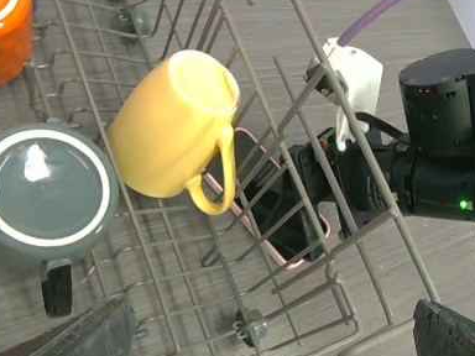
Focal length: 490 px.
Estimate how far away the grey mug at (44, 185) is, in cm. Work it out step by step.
Real size: about 9.0 cm
Edge pixels: (9, 263), (70, 129)
Apparent size = sqrt((70 - 9)^2 + (263 - 129)^2) = 147 px
Distance = focal length * real size / apparent size = 490 * 9.0 / 147 = 30.0 cm
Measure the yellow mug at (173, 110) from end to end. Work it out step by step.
Real size: about 11.4 cm
Edge pixels: (170, 196), (176, 53)
Apparent size = sqrt((176 - 170)^2 + (196 - 53)^2) = 143 px
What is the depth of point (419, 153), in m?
0.351
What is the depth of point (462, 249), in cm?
62.0
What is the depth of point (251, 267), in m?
0.477
